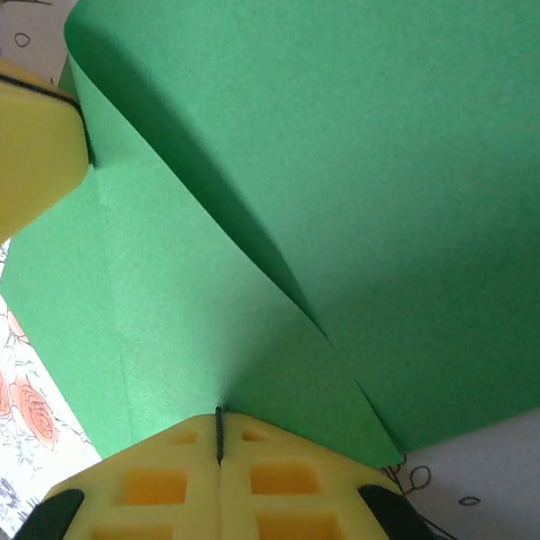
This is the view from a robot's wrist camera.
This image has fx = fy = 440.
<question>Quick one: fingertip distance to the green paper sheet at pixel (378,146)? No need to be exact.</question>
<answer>0.07 m.</answer>
